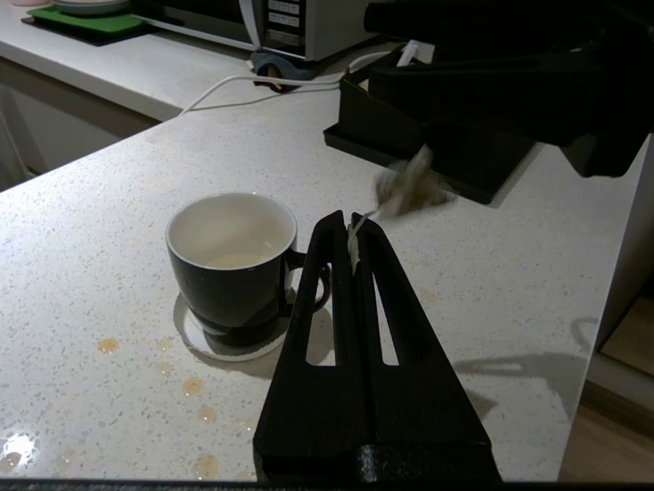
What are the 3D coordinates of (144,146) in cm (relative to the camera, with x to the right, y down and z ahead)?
(-24.4, -13.2, 58.5)

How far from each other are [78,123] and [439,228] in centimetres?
84.8

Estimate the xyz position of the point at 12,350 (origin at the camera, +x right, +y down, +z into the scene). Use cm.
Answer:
(-24.5, 8.2, 33.2)

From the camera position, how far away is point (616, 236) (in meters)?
0.489

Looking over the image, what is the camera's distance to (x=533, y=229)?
493mm

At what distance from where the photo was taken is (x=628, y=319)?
1.483m

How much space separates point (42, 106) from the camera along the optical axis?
0.999 meters

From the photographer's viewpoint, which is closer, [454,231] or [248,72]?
[454,231]

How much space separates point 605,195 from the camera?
552 mm

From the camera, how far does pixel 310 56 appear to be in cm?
77.7

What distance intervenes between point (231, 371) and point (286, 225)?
0.119 meters

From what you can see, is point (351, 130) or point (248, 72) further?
point (248, 72)

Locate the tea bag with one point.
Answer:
(410,187)

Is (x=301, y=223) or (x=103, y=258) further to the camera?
(x=301, y=223)

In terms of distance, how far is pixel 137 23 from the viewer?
3.132 ft

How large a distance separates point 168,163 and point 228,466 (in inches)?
15.59

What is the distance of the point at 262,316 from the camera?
326 millimetres

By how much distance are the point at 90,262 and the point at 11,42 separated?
0.794m
